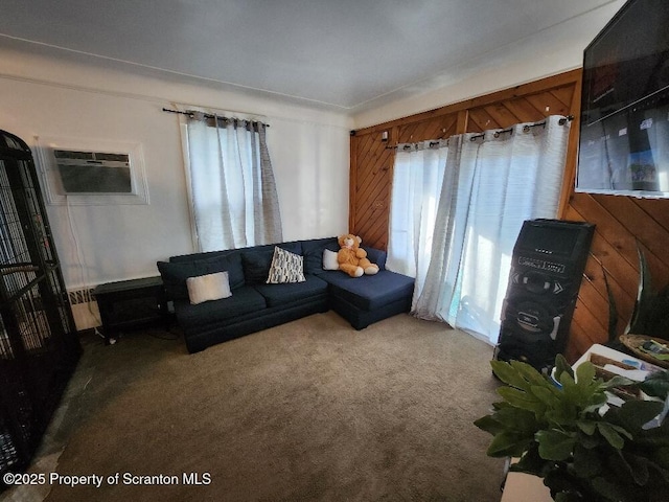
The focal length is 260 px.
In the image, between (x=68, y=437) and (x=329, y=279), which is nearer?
(x=68, y=437)

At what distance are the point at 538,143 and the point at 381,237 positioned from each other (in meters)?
2.17

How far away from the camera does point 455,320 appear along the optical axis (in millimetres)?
2963

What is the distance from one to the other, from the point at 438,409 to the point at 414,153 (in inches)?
107

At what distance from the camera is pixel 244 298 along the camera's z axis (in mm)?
2809

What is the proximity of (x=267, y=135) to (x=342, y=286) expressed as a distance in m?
2.17

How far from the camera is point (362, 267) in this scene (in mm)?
3604

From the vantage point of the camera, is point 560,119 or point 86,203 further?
point 86,203

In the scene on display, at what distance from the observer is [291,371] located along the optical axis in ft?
7.47

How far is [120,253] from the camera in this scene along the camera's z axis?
2.84 m

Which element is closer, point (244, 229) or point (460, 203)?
point (460, 203)

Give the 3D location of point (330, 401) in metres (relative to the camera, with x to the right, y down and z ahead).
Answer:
(-0.03, 1.12, 1.97)

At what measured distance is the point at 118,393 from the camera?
201 centimetres

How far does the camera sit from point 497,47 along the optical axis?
6.84ft

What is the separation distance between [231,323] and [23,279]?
151 cm

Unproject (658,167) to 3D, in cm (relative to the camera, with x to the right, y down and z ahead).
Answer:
(126, -32, 103)

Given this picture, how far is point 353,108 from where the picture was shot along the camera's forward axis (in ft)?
11.9

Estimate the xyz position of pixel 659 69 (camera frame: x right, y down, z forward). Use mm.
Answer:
(1200, -671, 978)

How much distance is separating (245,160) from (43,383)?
267 cm

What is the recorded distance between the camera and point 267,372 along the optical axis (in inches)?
89.1

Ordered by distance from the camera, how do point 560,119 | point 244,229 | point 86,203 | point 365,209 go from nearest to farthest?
point 560,119 < point 86,203 < point 244,229 < point 365,209

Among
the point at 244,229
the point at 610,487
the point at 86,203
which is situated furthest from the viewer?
the point at 244,229

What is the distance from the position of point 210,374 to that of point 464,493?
1929 millimetres
